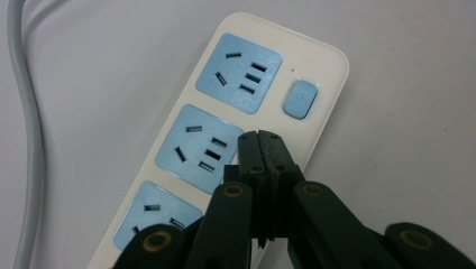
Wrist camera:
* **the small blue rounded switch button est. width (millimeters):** 12
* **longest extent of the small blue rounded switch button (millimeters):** 18
